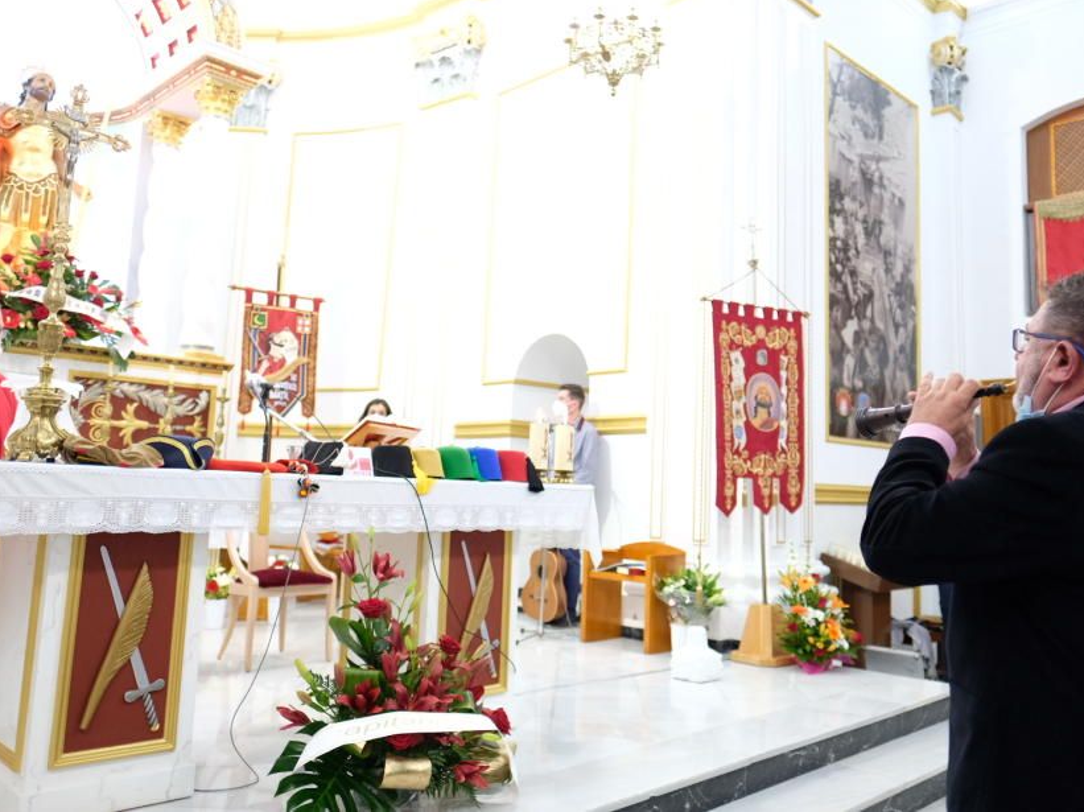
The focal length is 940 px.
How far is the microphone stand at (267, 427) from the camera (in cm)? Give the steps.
Edge pixels: (265, 382), (267, 462)
Actual size ~ 35.9 cm
Size in pixels = sqrt((267 - 265)**2 + (462 - 382)**2) = 80 px
Distance from the camera = focal length * actual size / size in pixels = 940 * 35.9 / 80 = 421.8 cm
